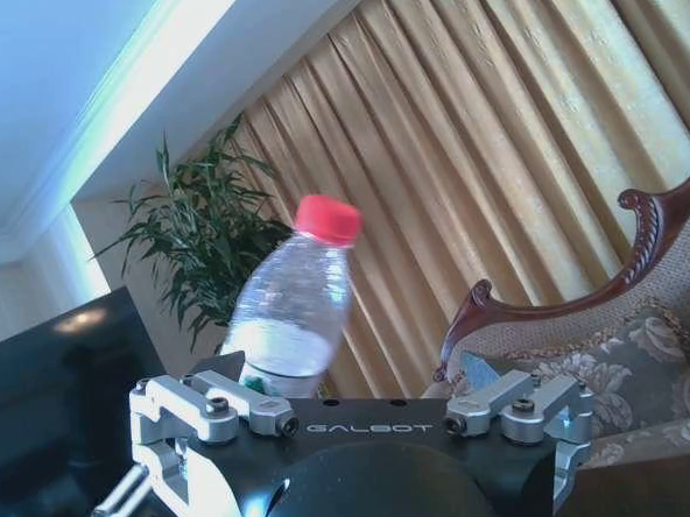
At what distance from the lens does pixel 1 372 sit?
2046 millimetres

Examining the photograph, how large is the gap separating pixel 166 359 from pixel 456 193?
1859 millimetres

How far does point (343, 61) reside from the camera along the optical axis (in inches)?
94.20

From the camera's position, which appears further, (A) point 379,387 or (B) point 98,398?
(A) point 379,387

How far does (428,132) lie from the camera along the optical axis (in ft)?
7.387

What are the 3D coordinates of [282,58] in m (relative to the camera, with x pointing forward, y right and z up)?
(2.372, -0.327, 1.053)

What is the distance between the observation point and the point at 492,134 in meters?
2.092

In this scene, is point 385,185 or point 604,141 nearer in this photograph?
point 604,141

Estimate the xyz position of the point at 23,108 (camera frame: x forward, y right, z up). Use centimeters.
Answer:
(202.2, -147.0, 68.7)

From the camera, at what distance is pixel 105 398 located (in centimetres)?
219.2

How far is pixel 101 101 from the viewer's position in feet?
7.217

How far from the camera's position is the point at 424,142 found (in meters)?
2.269

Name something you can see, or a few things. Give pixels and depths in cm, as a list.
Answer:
- bottle (293,304): 35.9 cm

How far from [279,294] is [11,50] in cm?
200.2

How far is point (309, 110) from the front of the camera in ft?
8.381

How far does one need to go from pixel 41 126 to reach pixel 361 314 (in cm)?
192.5

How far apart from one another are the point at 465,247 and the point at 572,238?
476 millimetres

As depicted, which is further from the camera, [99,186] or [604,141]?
[99,186]
